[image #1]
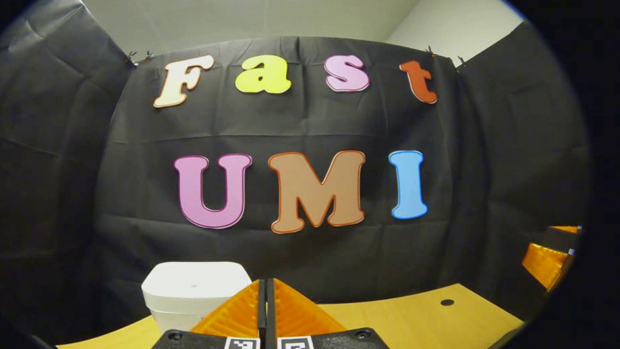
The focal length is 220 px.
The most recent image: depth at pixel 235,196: 26.5 inches
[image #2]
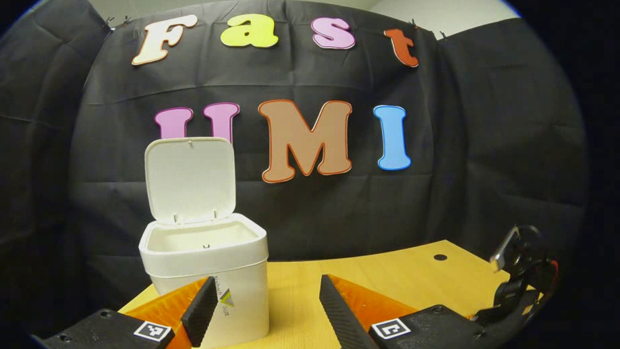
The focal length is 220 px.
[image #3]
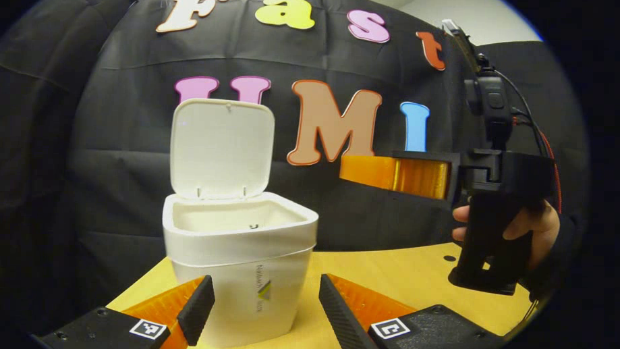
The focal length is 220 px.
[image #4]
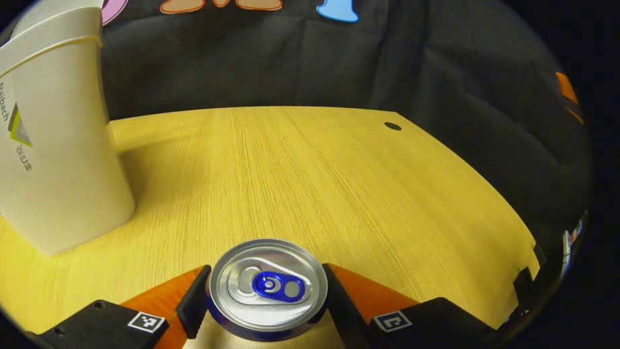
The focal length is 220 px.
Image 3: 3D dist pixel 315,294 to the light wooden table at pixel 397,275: 10.0 inches
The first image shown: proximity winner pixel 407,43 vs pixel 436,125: Pixel 436,125
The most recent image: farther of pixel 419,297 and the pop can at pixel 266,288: Pixel 419,297
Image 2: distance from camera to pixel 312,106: 27.1 inches
